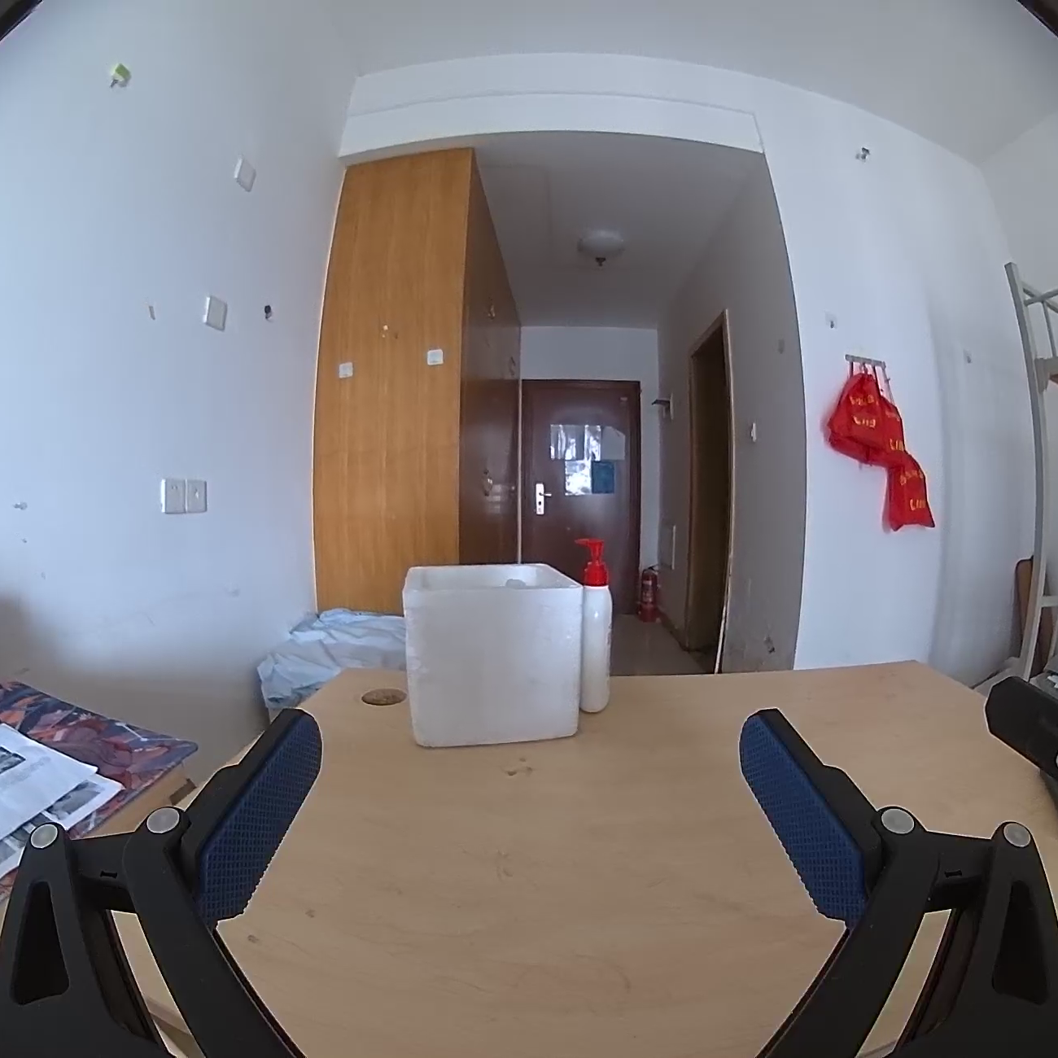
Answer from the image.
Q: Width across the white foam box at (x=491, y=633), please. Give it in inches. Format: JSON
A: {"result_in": 6.7}
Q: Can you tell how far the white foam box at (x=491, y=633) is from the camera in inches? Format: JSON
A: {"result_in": 18.1}
